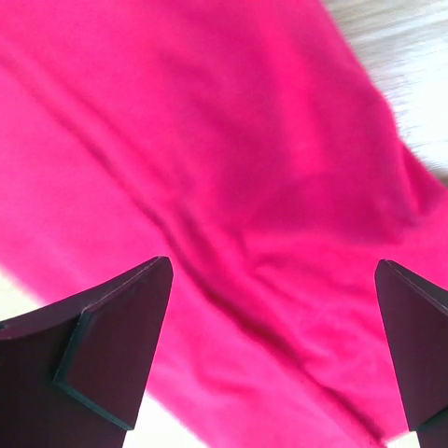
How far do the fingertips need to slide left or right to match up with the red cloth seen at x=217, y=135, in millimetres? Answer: Left 26 millimetres
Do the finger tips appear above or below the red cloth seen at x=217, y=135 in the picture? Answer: Below
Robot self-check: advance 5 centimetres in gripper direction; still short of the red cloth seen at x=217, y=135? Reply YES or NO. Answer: YES
